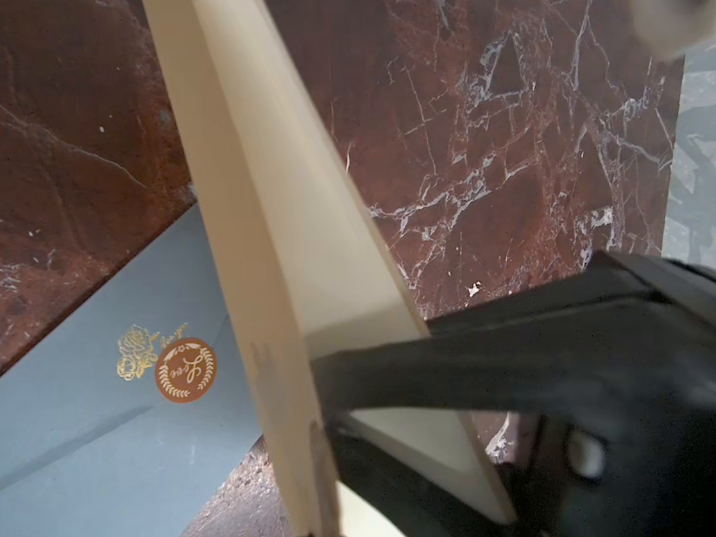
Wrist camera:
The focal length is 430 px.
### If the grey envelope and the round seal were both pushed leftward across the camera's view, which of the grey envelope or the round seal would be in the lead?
The grey envelope

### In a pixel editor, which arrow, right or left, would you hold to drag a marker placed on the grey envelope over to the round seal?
Right

